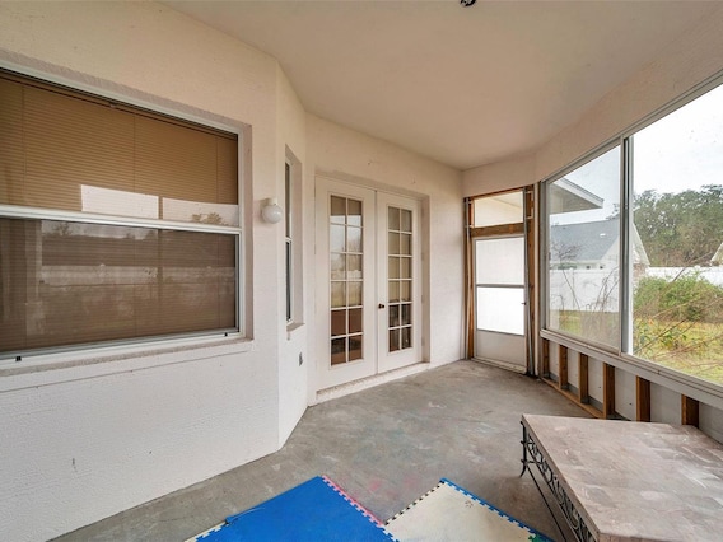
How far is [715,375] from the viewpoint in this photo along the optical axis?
1671 mm

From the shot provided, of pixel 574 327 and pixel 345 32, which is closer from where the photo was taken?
pixel 345 32

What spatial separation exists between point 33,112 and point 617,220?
4015 millimetres

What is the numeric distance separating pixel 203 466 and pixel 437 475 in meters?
1.54

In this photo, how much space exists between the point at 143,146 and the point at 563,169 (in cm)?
390

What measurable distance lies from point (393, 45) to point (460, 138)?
1.71 m

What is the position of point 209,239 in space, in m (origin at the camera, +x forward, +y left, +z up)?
(2.19, 1.05, 0.22)

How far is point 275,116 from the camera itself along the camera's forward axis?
7.60 feet

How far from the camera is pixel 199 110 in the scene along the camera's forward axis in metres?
2.04

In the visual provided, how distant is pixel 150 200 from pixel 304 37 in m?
1.48

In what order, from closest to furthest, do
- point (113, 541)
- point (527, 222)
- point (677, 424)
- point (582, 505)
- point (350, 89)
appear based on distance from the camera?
1. point (582, 505)
2. point (113, 541)
3. point (677, 424)
4. point (350, 89)
5. point (527, 222)

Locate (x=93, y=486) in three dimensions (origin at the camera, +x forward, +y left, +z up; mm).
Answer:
(1730, 1438, -1166)

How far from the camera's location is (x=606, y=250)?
266cm

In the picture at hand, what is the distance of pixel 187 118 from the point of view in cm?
210

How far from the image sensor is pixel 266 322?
227cm

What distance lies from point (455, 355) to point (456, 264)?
140cm

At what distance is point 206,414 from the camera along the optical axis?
6.71ft

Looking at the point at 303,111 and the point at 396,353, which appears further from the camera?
the point at 396,353

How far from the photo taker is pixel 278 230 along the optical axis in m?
2.35

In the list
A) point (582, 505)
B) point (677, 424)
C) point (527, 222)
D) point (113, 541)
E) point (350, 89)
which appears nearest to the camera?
point (582, 505)

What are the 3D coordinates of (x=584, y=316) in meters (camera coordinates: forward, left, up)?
(2.96, -2.27, -0.46)

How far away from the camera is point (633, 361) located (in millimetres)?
2238

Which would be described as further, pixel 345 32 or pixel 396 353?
pixel 396 353
